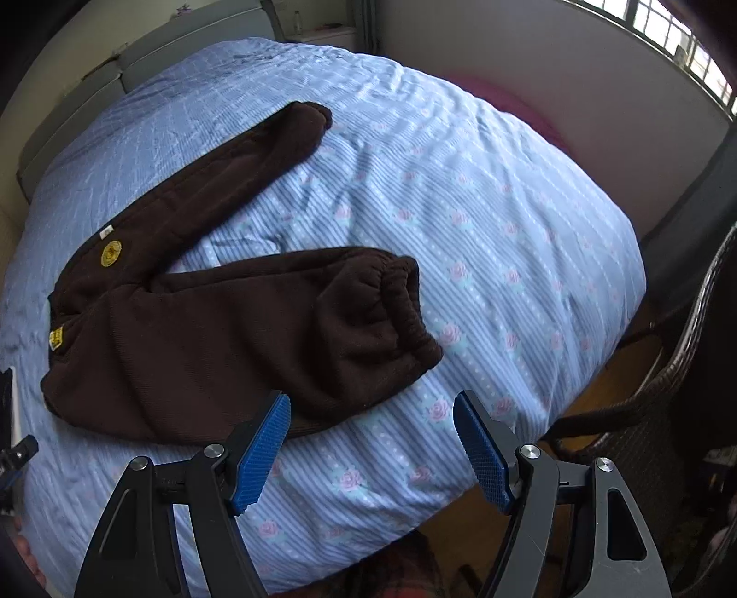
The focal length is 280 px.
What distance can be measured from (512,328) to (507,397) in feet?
0.232

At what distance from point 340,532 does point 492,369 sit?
0.718 feet

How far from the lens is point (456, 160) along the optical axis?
0.345 meters

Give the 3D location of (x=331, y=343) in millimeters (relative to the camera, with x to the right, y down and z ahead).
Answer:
(-30, 20, 214)

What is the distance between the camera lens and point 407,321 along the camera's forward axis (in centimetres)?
21.9

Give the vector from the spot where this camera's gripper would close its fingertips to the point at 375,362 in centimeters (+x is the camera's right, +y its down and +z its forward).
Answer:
(0.2, -0.1, 8.7)

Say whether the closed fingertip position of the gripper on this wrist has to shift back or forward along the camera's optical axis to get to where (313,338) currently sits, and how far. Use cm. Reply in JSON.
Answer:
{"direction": "forward", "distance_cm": 10.0}

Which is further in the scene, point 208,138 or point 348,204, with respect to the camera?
point 208,138

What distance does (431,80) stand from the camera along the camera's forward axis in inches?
19.49

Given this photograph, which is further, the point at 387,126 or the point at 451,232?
the point at 387,126

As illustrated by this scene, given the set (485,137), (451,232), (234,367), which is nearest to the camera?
(234,367)

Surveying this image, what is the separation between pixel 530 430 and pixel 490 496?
23.6 centimetres

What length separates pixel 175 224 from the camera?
0.954 feet

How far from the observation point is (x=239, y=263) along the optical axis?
27.9cm

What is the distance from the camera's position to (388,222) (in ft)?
0.988

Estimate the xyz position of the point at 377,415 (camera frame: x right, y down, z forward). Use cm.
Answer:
(0.6, 8.6, 23.5)

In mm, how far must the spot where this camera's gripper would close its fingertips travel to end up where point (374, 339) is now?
90

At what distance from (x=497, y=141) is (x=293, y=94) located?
0.438 metres

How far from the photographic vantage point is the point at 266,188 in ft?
1.087

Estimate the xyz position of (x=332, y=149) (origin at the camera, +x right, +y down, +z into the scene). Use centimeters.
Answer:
(-5.7, -24.7, 36.1)

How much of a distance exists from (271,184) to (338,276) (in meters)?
0.208

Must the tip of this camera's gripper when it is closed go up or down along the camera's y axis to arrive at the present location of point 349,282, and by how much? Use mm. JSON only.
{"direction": "up", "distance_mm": 64}

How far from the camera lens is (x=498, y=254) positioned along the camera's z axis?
289mm

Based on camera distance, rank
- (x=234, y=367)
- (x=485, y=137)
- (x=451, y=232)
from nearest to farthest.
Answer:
(x=234, y=367) → (x=451, y=232) → (x=485, y=137)

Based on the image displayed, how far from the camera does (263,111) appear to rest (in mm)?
428

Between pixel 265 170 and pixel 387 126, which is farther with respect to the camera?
pixel 387 126

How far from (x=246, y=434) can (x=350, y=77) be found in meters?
0.738
